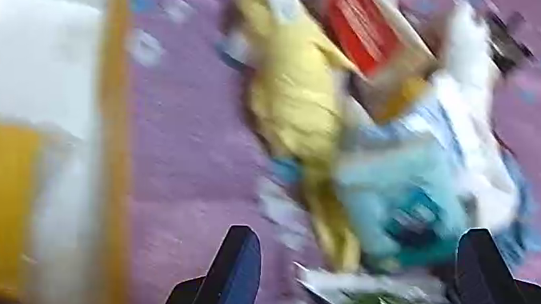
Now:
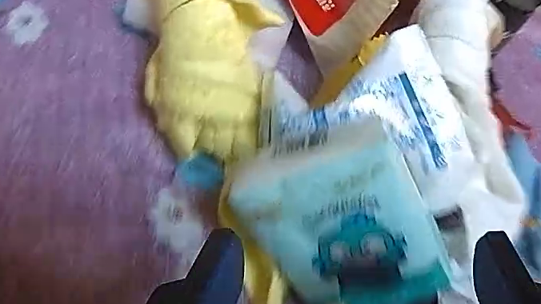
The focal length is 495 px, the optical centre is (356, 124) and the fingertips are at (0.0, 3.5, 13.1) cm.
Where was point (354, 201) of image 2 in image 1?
[416, 182]
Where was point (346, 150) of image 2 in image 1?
[413, 150]
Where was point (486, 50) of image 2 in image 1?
[489, 93]
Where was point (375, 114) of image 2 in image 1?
[428, 130]
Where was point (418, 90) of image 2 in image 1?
[451, 117]
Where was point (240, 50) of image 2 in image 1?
[328, 83]
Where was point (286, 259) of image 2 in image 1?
[363, 223]
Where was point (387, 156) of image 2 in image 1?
[439, 156]
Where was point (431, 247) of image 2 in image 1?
[459, 219]
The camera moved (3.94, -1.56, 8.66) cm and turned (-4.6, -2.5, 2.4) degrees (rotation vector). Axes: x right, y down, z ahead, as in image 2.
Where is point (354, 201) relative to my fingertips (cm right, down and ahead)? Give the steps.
Match in image 1: (416, 182)
Lens distortion: small
With the camera's turn undone = (416, 182) rotated by (4.6, 2.5, -2.4) degrees = (439, 139)
Disparity in x = 439 - 354 = 85 px
Pixels from centre = 439 - 356 = 83 px
Depth = (focal length * move right - pixels from centre * move ahead) / disparity = (495 * 3.94 - 83 * 8.66) / 85 = (1950.3 - 718.78) / 85 = 1231.52 / 85 = 14.5 cm
Right of the camera = (x - centre x) * depth / focal length = (354 - 356) * 14.5 / 495 = -0.1 cm
Down from the camera = (y - centre y) * depth / focal length = (201 - 124) * 14.5 / 495 = 2.3 cm
Offset = (right, down, depth) - fingertips = (-0.1, 2.3, 14.5) - (0.0, 3.5, 13.1) = (-0.1, -1.2, 1.4) cm
If I closed now, would that point be between the fingertips? no
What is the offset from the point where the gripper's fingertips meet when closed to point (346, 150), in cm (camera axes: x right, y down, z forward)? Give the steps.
Match in image 1: (413, 150)
Lens distortion: small
With the camera's turn undone = (413, 150) rotated by (4.6, 2.5, -2.4) degrees = (435, 107)
Disparity in x = 435 - 346 = 89 px
Pixels from centre = 435 - 356 = 79 px
Depth = (focal length * move right - pixels from centre * move ahead) / disparity = (495 * 3.94 - 79 * 8.66) / 89 = (1950.3 - 684.14) / 89 = 1266.16 / 89 = 14.2 cm
Right of the camera = (x - centre x) * depth / focal length = (346 - 356) * 14.2 / 495 = -0.3 cm
Down from the camera = (y - centre y) * depth / focal length = (150 - 124) * 14.2 / 495 = 0.7 cm
Offset = (right, down, depth) - fingertips = (-0.3, 0.7, 14.2) - (0.0, 3.5, 13.1) = (-0.3, -2.8, 1.1) cm
If I closed now, would that point be between the fingertips? no
